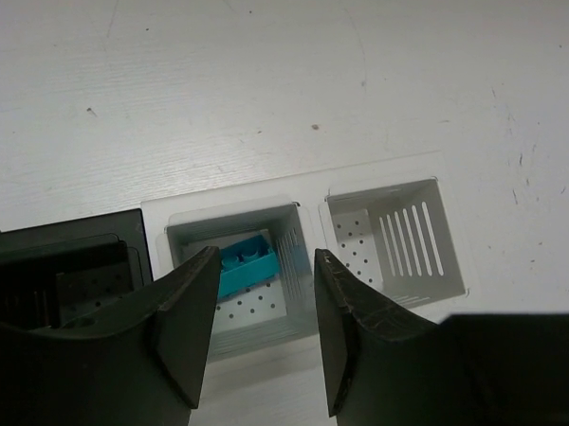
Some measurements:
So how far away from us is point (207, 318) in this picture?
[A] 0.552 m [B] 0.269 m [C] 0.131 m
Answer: [C]
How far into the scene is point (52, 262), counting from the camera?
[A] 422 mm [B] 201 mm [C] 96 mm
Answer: [B]
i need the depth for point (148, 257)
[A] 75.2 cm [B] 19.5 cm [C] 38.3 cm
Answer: [B]
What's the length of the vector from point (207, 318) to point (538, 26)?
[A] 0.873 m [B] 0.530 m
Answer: [B]
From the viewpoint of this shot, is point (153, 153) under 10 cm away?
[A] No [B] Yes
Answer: [A]
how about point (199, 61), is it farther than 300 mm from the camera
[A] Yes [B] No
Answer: [A]
